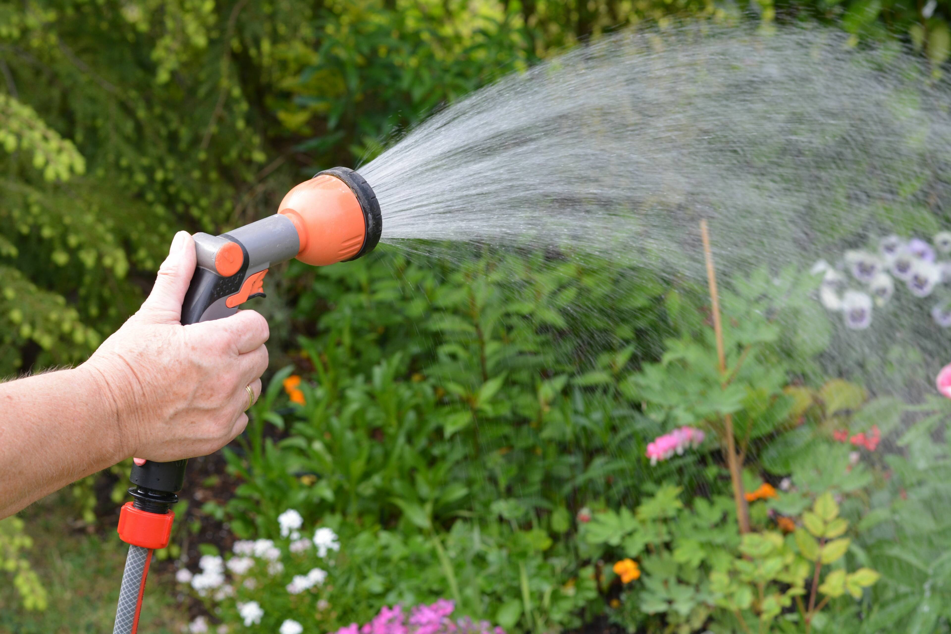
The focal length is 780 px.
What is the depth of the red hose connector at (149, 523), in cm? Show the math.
Edge pixels: (118, 520), (170, 532)
Real size ~ 8.3 cm
Apparent size = sqrt((170 - 118)**2 + (532 - 520)**2) = 53 px
Depth = focal length * real size / apparent size = 780 * 8.3 / 53 = 122.2 cm
